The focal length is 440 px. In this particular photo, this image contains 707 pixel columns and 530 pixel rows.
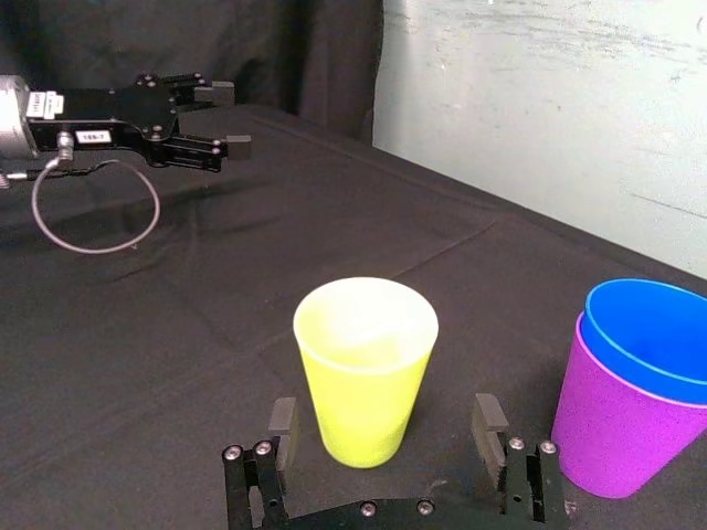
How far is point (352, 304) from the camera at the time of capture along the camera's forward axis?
21.7cm

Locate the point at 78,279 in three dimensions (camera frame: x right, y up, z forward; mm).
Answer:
(-226, -6, 350)

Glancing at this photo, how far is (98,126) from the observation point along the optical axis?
0.308 metres

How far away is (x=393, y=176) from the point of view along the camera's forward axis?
1.775ft

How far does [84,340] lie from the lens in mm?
294

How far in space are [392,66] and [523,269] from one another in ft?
2.231

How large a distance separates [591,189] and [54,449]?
28.24 inches

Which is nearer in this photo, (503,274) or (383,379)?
(383,379)

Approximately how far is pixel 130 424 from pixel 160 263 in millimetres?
167

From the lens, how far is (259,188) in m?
0.506

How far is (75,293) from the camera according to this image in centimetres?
33.7

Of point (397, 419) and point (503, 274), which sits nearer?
point (397, 419)

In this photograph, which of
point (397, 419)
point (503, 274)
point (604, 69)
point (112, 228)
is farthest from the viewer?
point (604, 69)

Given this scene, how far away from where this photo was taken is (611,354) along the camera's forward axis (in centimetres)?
16.9

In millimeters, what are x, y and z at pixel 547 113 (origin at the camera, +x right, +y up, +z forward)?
(298, 250, 680)

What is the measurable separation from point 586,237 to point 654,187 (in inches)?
10.81

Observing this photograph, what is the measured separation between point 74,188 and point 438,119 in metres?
0.638

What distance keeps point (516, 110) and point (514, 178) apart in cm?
11.3

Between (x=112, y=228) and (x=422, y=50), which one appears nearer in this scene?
(x=112, y=228)

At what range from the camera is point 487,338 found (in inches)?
11.98

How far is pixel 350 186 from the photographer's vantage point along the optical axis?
0.514 metres

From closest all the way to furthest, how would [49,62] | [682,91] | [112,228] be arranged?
[112,228], [682,91], [49,62]

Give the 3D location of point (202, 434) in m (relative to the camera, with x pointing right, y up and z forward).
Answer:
(-0.085, -0.089, 0.236)
